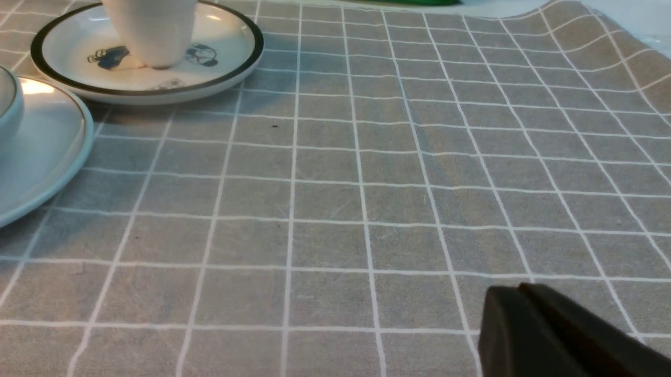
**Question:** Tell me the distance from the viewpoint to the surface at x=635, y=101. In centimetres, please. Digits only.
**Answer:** 46.5

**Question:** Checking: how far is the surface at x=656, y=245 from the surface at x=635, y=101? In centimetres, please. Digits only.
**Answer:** 20.4

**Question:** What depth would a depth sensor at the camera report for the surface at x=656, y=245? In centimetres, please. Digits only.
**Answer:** 32.1

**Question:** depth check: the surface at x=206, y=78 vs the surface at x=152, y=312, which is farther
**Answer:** surface at x=206, y=78

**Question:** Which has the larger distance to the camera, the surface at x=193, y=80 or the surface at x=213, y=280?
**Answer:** surface at x=193, y=80

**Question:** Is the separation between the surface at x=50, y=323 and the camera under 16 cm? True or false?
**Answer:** false

